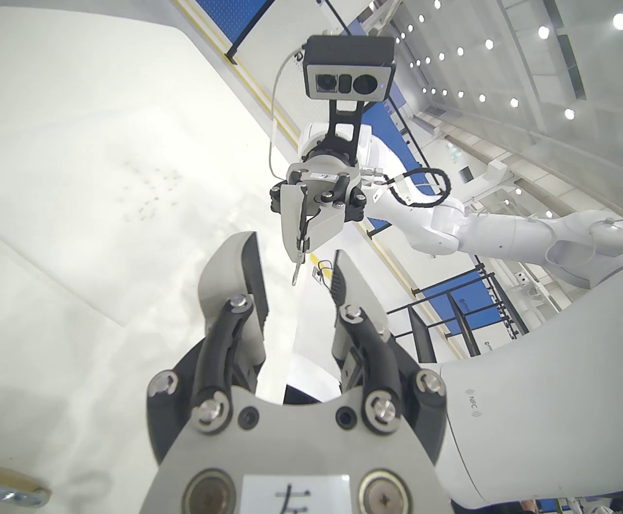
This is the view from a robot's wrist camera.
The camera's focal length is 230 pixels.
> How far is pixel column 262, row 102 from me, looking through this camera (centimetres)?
275.6 centimetres.
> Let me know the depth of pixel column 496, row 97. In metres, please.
5.026 metres.
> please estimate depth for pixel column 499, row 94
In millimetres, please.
4898 millimetres.
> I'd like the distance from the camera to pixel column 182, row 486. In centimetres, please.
5.1 centimetres.
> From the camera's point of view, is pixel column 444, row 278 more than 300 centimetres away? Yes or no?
Yes.
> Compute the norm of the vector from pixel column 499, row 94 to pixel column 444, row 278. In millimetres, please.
4519 millimetres.
